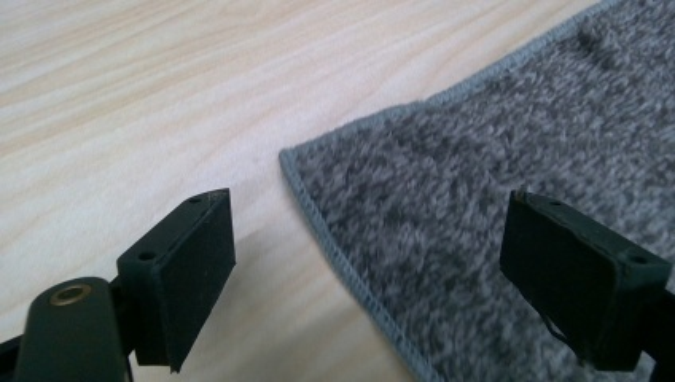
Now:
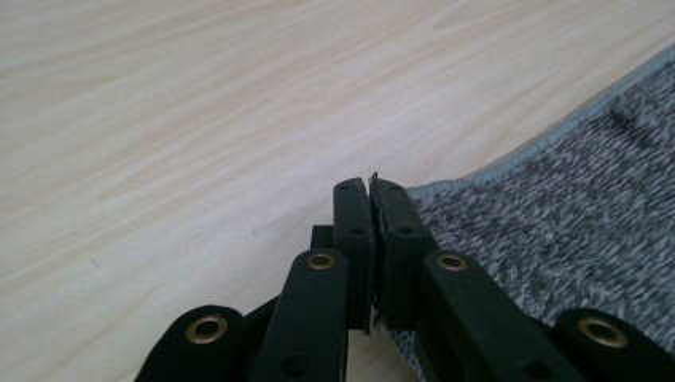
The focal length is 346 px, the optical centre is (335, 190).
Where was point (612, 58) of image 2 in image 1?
out of view
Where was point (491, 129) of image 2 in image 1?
[437, 52]
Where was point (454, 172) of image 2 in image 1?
[397, 94]
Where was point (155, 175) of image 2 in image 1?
[48, 87]
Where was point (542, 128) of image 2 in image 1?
[488, 53]
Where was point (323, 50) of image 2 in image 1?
out of view
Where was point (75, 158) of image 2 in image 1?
out of view
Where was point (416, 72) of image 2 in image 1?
out of view
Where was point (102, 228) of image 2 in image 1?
out of view
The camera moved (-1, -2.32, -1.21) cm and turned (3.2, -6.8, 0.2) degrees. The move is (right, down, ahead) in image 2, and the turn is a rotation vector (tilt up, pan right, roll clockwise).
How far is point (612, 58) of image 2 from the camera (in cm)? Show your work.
Same point in image 1: out of view, so can't triangulate
Depth ≈ 17.2 cm
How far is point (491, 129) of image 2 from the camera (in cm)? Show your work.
Same point in image 1: (437, 52)
Lens distortion: small
Without the rotation = (437, 52) rotated by (-3.2, 6.8, -0.2) degrees = (480, 68)
Shift in y = 68 - 129 = -61 px
Pixels from centre = 68 - 190 = -122 px
Depth = (focal length * move down - pixels from centre * move ahead) / shift = (346 * (-2.32) - (-122) * (-1.21)) / (-61) = (-802.72 - 147.62) / (-61) = -950.34 / (-61) = 15.6 cm
